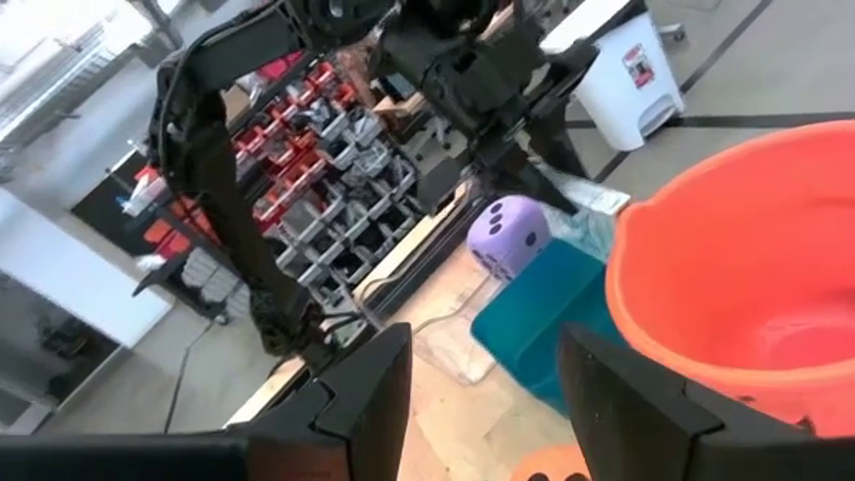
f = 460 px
side shift to align with the purple die: Right by 2.6 in.
forward TCP travel left to the purple die: 15.1 in.
